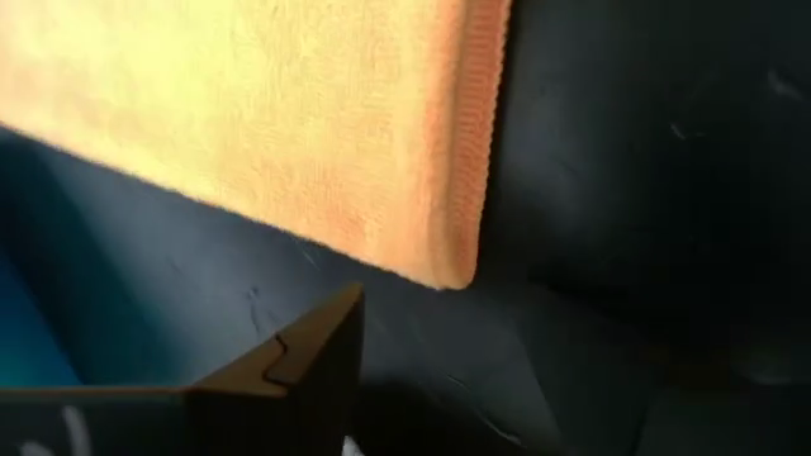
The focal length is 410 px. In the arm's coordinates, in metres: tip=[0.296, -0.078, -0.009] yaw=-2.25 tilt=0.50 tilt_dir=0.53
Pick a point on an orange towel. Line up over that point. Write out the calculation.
Orange towel: at (294, 108)
Where the gripper would land: (446, 304)
Gap right in the image ≈ -0.039 m
Gap up in the image ≈ 0.051 m
Image right, in the arm's axes = (cos(yaw), sin(yaw)) = (cos(-2.25), sin(-2.25)) = (-0.628, -0.778)
Image up, in the arm's axes = (-sin(yaw), cos(yaw)) = (0.778, -0.628)
Move = gap right × image right + gap up × image up = -0.039 × (-0.628, -0.778) + 0.051 × (0.778, -0.628) = (0.064, -0.002) m
Target = tip + move = (0.296, -0.078) + (0.064, -0.002) = (0.360, -0.080) m
Length of the move = √(0.064² + (-0.002)²) = 0.064 m
Already lined up (within 0.02 m)? 0.064 ≥ 0.02, so no
